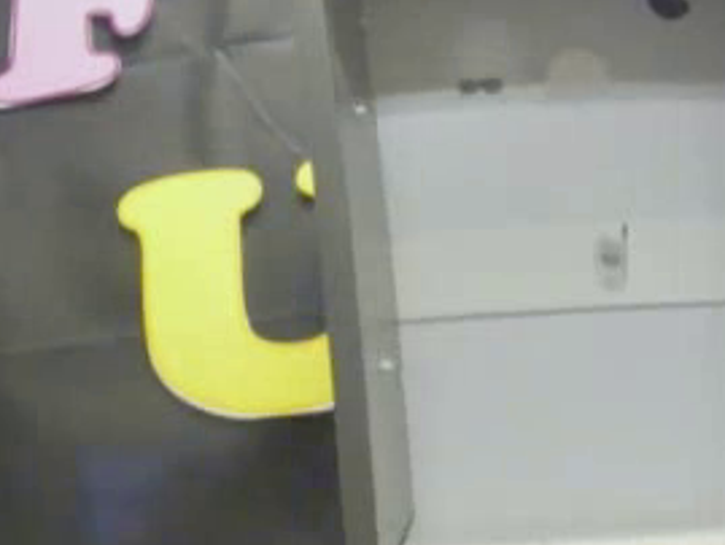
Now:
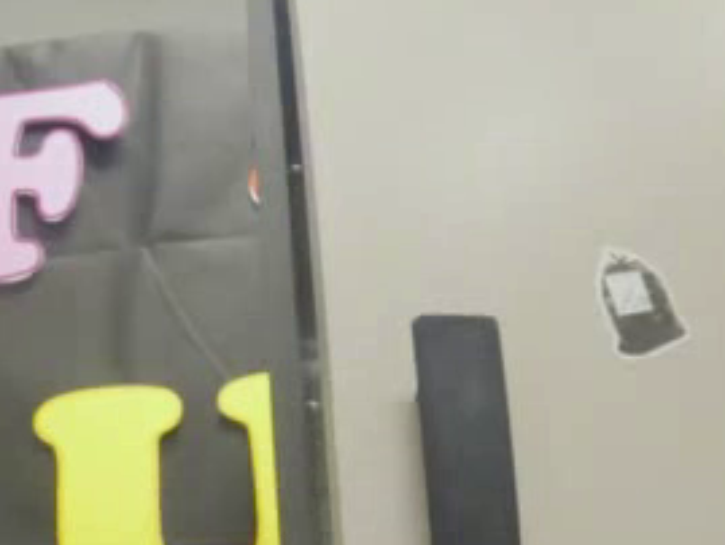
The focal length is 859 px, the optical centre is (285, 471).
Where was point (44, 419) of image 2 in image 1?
[128, 208]
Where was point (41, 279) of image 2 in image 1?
[120, 85]
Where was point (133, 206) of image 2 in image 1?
[205, 15]
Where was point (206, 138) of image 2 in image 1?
out of view
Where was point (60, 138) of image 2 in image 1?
out of view
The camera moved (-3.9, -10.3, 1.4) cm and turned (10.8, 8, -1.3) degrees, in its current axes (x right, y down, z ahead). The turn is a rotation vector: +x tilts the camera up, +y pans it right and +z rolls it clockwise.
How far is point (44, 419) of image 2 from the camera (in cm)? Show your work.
In image 1: (128, 208)
Lens distortion: too large to triangulate
Depth by eye: about 99.0 cm
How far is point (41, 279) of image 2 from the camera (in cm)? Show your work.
In image 1: (120, 85)
Lens distortion: too large to triangulate
Depth by eye: about 104.4 cm
